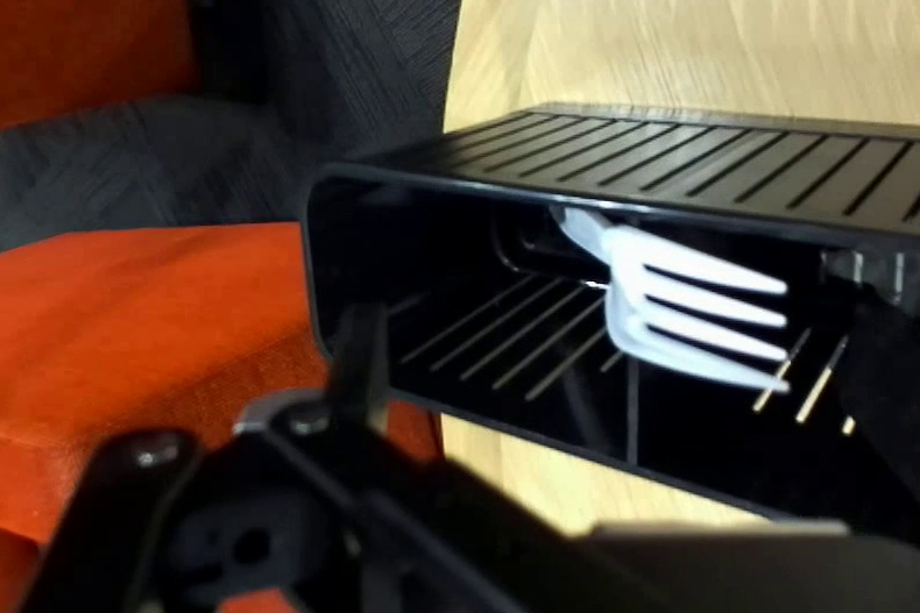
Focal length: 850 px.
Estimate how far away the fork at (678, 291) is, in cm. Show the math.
Actual size ≈ 2.3 cm
Opposite edges: (652, 363), (694, 249)
Apparent size = √((694 − 652)² + (363 − 249)²) = 121 px
Distance = focal length × actual size ÷ apparent size = 850 × 2.3 ÷ 121 = 16.2 cm
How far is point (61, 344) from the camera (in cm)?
66.4
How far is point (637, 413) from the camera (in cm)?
17.2
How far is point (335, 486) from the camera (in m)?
0.100
